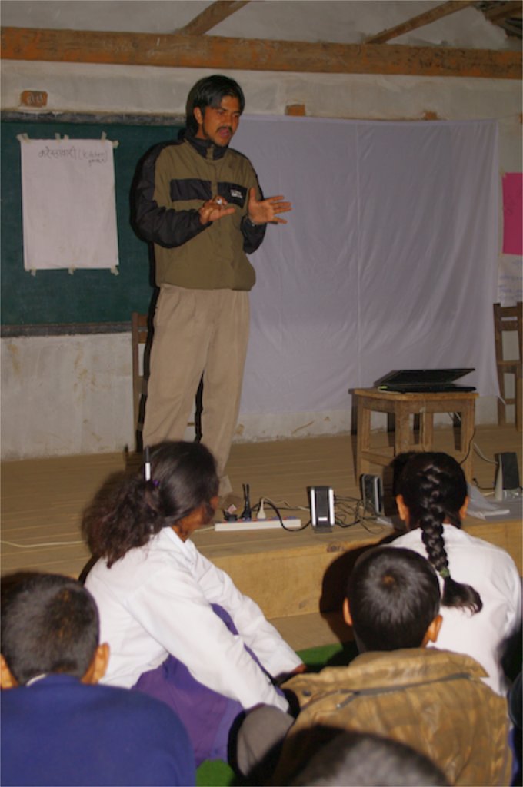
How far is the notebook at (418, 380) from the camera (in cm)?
489.8
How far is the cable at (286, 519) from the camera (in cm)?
422.7
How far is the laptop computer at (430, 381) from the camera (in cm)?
489.8
